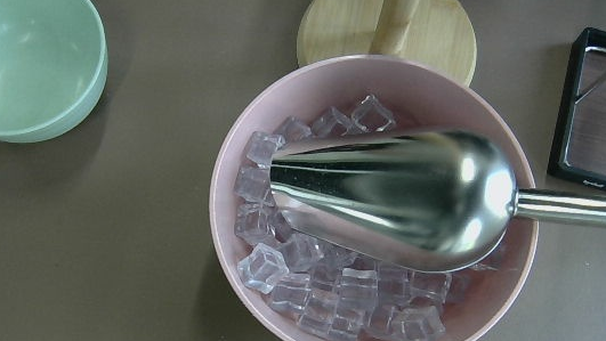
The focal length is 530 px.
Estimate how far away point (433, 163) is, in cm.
30.1
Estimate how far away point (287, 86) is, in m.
0.34
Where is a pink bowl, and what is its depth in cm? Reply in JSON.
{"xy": [425, 98], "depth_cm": 35.7}
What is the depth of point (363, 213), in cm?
31.3
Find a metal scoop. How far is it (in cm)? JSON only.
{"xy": [425, 201], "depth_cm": 30.1}
